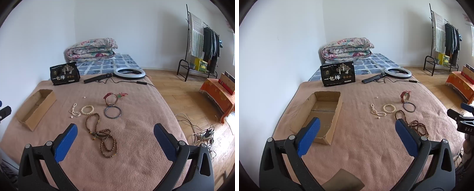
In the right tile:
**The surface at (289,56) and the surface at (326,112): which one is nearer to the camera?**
The surface at (326,112).

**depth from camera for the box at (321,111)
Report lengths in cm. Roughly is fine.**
Around 41 cm.

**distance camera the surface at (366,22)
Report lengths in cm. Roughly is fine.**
Around 130 cm.

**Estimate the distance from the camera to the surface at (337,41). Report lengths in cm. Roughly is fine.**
Around 110 cm.

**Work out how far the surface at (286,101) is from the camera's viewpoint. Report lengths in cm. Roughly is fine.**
Around 47 cm.

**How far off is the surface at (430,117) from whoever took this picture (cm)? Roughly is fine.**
Around 31 cm.

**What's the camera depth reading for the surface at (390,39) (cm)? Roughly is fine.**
Around 149 cm.

